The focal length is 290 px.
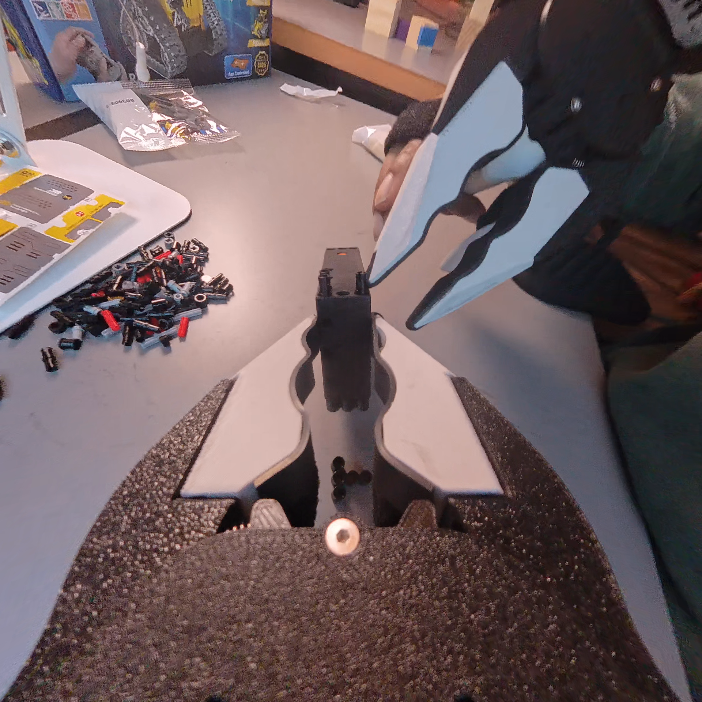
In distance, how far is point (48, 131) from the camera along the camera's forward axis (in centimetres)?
29.6

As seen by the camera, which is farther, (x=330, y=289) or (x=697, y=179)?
(x=697, y=179)

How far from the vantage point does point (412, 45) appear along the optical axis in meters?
0.58

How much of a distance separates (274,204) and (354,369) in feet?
0.81

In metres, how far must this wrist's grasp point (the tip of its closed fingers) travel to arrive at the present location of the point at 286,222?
0.20

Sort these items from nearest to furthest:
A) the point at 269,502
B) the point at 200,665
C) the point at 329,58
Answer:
1. the point at 200,665
2. the point at 269,502
3. the point at 329,58

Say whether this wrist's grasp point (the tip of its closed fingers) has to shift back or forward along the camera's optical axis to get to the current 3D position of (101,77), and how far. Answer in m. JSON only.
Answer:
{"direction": "forward", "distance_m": 0.186}

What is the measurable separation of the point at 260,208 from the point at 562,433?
1.122 ft

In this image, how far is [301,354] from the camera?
0.348ft

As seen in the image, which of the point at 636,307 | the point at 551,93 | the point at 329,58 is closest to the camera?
the point at 551,93

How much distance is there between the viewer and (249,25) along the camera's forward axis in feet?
1.39

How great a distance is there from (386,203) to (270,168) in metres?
0.26

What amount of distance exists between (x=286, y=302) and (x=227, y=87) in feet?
1.41

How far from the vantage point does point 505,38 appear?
0.12 meters

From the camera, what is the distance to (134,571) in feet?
0.17

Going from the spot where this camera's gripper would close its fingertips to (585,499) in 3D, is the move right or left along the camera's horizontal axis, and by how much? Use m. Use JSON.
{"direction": "right", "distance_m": 0.163}

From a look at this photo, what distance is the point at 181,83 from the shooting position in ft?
1.22

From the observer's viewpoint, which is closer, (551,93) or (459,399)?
(459,399)

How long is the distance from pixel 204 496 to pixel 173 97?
18.83 inches

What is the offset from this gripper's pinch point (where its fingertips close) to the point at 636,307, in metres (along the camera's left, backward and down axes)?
(-0.323, -0.181, -0.035)

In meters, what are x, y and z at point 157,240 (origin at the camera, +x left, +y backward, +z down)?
(0.164, -0.249, -0.093)

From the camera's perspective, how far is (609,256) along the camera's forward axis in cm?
37.7

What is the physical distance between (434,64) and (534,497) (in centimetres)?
74.9

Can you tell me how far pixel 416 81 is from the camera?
1.603 feet

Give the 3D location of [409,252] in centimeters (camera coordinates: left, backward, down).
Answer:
(-2.5, -12.6, -4.2)

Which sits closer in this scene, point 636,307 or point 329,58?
point 636,307

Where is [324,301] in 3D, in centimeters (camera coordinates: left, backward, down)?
(1.1, -12.4, -2.1)
